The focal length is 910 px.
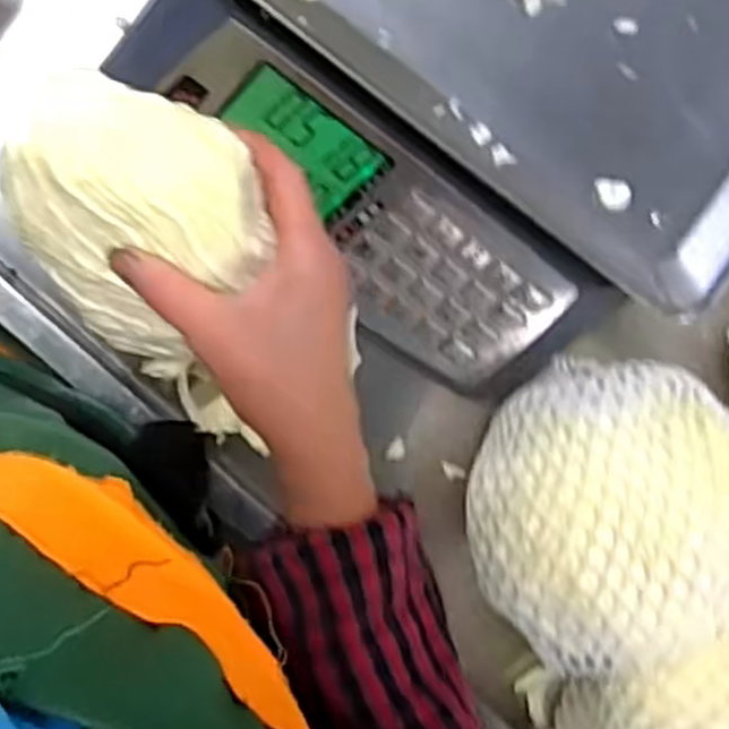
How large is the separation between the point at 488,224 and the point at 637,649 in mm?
247

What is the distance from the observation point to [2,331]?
48.8cm

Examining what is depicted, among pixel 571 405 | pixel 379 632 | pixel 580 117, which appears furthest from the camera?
pixel 571 405

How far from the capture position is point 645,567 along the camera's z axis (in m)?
0.57

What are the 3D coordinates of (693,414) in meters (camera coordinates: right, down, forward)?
(0.183, 0.024, 0.584)

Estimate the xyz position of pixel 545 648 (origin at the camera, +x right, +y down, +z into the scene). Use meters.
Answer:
(0.098, 0.159, 0.592)

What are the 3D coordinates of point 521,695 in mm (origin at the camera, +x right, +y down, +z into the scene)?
(98, 219, 695)

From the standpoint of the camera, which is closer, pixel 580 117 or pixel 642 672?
pixel 580 117

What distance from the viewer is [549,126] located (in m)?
0.49

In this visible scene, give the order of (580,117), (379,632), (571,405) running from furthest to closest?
(571,405)
(580,117)
(379,632)

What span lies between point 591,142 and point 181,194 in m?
0.24

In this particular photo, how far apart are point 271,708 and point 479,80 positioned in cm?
31.6

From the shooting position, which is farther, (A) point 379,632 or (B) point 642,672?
(B) point 642,672

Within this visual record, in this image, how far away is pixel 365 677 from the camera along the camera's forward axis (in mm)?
376

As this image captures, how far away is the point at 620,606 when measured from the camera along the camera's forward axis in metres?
0.56

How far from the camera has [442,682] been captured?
1.321 feet

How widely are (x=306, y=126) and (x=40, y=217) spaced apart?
0.16m

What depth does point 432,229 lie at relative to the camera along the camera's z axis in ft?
1.74

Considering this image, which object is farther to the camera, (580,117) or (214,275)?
(580,117)

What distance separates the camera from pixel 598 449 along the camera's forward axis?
1.880 ft

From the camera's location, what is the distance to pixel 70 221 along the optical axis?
1.283 ft

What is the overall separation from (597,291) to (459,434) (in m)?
0.15

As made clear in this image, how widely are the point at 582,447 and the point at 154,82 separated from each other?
0.32 metres
